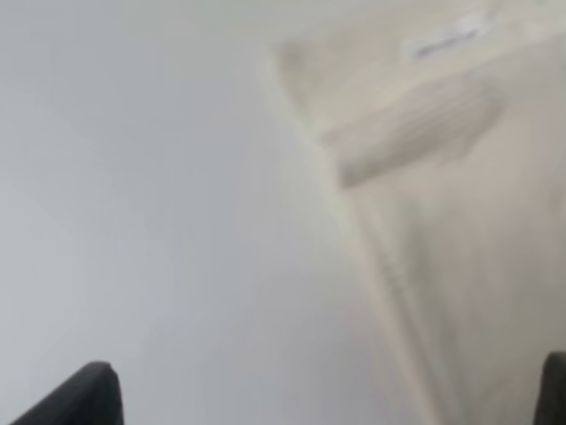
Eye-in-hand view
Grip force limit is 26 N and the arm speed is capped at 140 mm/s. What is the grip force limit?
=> The grip force limit is 26 N.
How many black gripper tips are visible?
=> Two black gripper tips are visible, one in each bottom corner.
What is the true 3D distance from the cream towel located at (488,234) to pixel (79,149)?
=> About 14 cm apart.
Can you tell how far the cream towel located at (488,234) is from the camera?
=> Roughly 20 cm from the viewpoint.
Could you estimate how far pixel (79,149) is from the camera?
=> Maybe 22 cm.
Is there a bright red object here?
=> No, nothing bright red.
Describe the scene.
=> A blurry, cream-colored item that looks like fabric lies on a plain pale grey surface. It is on the right side and has a small whitish patch near its top. Black gripper tips show at the bottom corners.
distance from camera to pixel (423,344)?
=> The depth is 20 cm.
